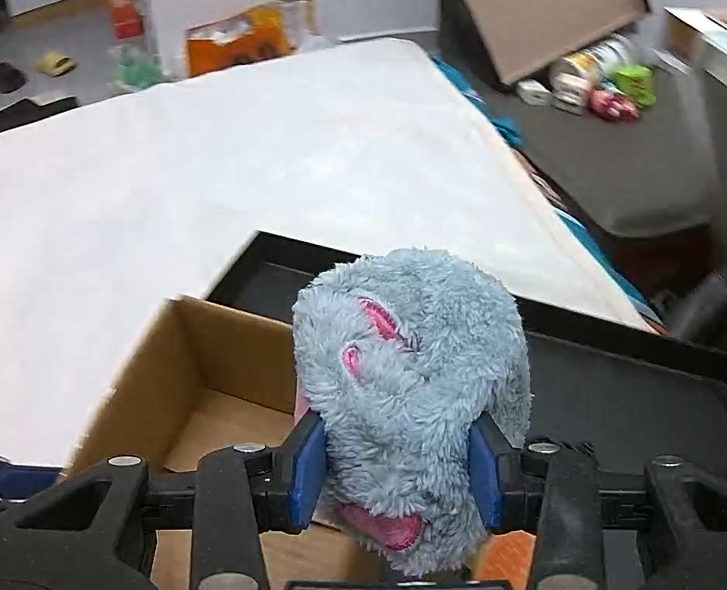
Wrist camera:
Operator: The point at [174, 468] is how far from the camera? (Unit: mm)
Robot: 358 millimeters from the camera.
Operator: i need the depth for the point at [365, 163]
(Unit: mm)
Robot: Roughly 599 millimeters.
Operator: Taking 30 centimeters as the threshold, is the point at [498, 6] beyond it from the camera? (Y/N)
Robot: Y
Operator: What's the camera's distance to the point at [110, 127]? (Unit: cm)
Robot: It's roughly 69.1 centimeters from the lens.
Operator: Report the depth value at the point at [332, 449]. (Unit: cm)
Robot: Estimated at 12.9 centimeters.
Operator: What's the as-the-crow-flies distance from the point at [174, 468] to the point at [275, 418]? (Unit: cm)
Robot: Close to 7.8 centimeters.
